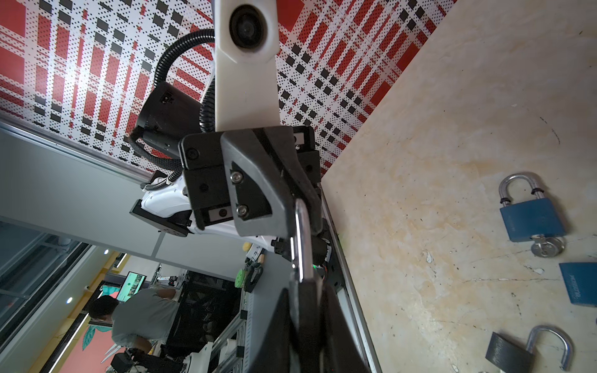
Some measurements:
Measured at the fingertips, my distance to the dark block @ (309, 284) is 29 mm.
